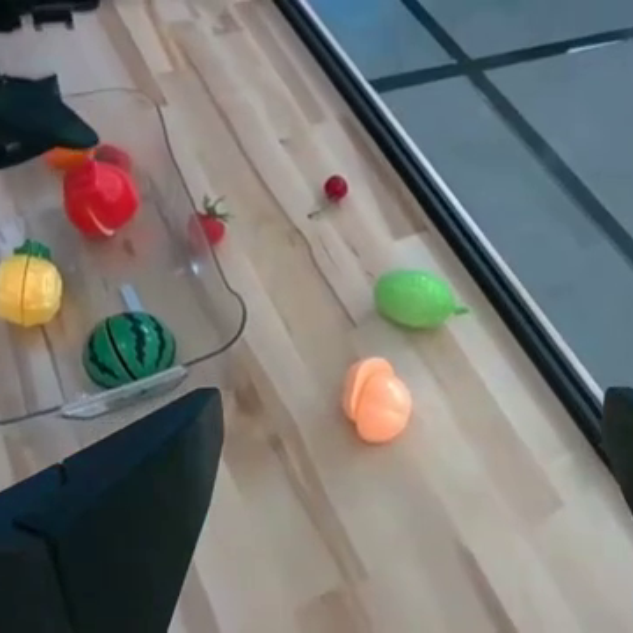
If I drew a straight line from the striped green ball at [130, 352] to the tupperware at [211, 289], how long would it be? Tell me briefly.
Around 0.133 metres, point to point.

Is the striped green ball more than 0.02 metres in width?
Yep

Which of the two, the striped green ball or the tupperware, is further from the camera? Tell me briefly.
Looks like the tupperware.

